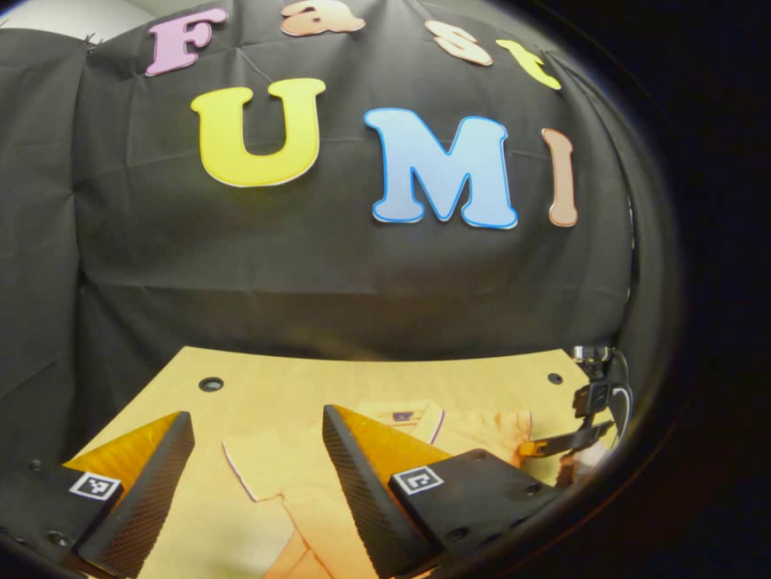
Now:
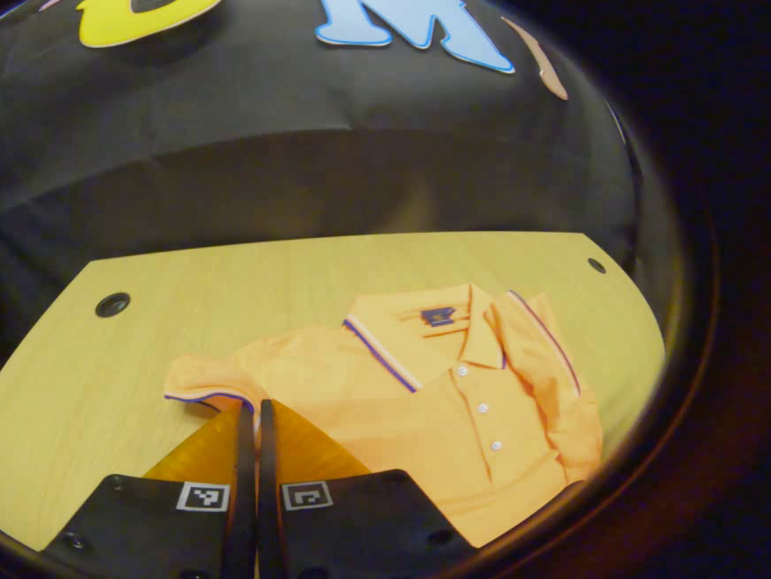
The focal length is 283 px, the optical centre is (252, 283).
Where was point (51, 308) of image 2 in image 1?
[163, 375]
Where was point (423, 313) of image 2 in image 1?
[393, 414]
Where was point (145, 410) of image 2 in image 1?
[239, 444]
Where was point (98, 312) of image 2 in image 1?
[200, 387]
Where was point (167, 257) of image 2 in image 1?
[247, 357]
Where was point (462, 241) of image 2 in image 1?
[441, 365]
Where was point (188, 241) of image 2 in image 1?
[262, 347]
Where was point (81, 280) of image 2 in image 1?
[180, 358]
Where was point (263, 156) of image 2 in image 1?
[321, 304]
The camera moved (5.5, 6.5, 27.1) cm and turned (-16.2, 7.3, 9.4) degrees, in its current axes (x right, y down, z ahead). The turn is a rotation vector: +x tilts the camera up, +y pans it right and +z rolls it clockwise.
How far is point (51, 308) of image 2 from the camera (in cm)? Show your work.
Same point in image 1: (163, 375)
Lens distortion: too large to triangulate
Depth ≈ 36.8 cm
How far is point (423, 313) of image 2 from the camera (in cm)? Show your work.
Same point in image 1: (393, 414)
Lens distortion: too large to triangulate
Depth ≈ 25.2 cm
